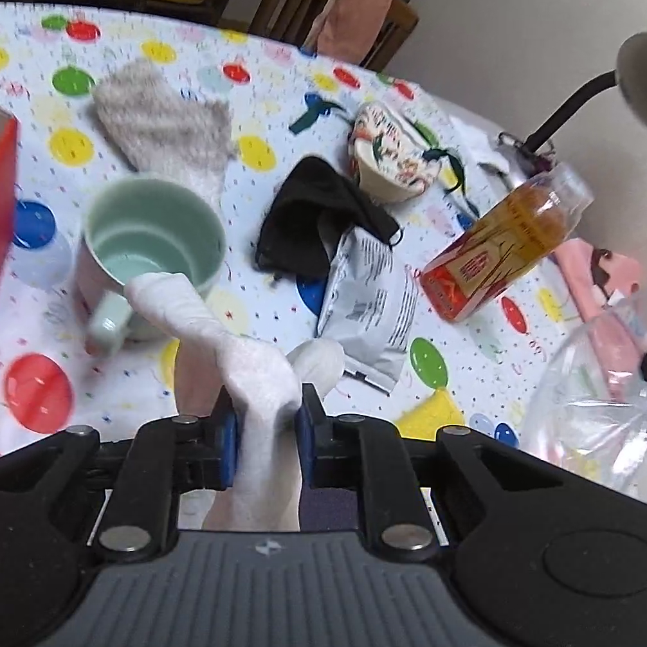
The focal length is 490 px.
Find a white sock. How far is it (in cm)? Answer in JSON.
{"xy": [253, 368], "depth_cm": 12.8}
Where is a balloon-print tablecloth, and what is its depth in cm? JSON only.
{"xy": [47, 393], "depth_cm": 26.3}
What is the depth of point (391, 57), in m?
1.195
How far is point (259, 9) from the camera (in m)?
0.955
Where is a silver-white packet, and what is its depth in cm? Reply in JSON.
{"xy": [368, 297], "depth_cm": 37.7}
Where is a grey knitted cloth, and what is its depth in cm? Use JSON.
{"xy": [163, 123], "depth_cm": 37.3}
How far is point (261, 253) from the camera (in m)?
0.373
